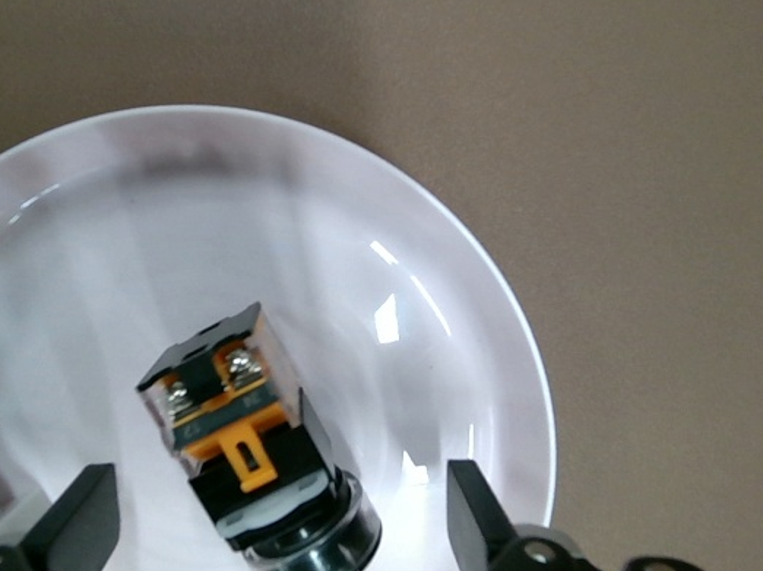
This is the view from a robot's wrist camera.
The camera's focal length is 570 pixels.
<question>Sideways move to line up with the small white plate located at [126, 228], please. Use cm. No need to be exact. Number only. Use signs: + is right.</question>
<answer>-4</answer>
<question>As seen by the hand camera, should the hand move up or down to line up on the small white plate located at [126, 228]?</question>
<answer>up</answer>
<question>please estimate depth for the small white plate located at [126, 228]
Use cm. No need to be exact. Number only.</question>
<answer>14</answer>
